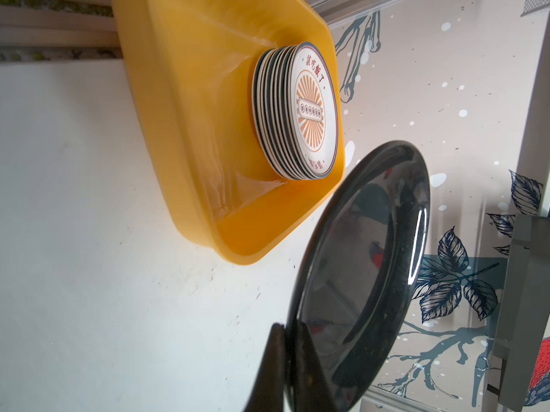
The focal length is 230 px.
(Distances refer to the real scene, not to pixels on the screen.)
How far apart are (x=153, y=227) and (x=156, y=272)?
0.037m

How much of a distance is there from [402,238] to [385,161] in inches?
2.57

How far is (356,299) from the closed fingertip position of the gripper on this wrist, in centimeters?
6.6

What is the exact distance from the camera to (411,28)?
399 millimetres

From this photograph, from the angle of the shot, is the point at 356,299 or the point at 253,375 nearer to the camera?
the point at 356,299

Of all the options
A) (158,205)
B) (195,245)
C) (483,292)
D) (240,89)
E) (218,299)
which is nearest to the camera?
(158,205)

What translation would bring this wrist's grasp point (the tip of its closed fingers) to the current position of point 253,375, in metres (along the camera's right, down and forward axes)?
(-0.033, 0.169, 0.230)

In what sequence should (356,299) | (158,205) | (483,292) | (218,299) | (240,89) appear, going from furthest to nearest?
(483,292) > (240,89) > (218,299) > (158,205) > (356,299)

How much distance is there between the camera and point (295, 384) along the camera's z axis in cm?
7.2

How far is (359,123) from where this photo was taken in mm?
516

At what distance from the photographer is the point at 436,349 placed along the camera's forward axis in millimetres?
717

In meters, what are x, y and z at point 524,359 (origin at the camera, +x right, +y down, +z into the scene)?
(0.467, 0.269, 0.414)

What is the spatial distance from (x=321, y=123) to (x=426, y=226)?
0.910ft

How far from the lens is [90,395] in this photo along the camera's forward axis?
0.170 metres

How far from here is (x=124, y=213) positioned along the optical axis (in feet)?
0.603

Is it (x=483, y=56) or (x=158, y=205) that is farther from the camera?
(x=483, y=56)

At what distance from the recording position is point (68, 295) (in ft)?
0.519

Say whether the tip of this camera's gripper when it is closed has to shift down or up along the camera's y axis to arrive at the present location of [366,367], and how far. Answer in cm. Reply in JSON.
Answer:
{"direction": "down", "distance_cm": 4.8}

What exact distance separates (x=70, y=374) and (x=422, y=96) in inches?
23.34

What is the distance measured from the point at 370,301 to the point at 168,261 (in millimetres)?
173

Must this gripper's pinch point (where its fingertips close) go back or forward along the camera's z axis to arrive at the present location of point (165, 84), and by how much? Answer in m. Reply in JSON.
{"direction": "forward", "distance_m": 0.047}

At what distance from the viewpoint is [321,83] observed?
38.1cm

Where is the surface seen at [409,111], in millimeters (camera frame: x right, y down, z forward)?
(278, -184, 461)

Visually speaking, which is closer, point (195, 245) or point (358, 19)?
point (195, 245)

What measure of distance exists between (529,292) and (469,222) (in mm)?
180

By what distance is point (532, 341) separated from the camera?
1.276 ft

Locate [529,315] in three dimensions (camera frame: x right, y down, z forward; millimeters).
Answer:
(435, 175, 374)
